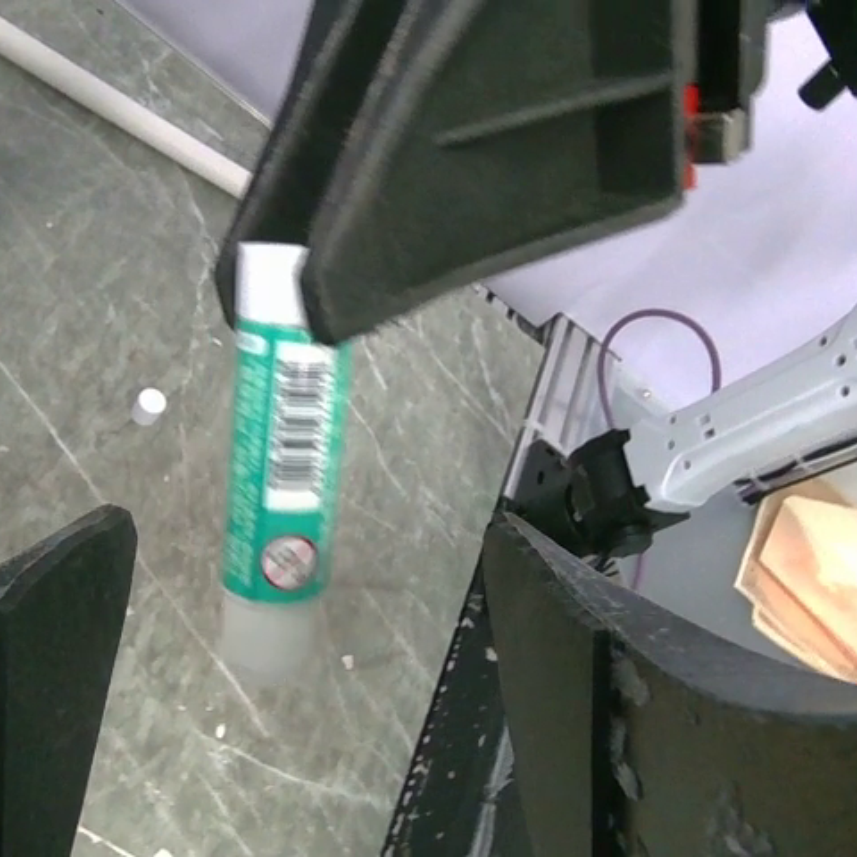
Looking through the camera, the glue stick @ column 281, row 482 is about 12 centimetres away.
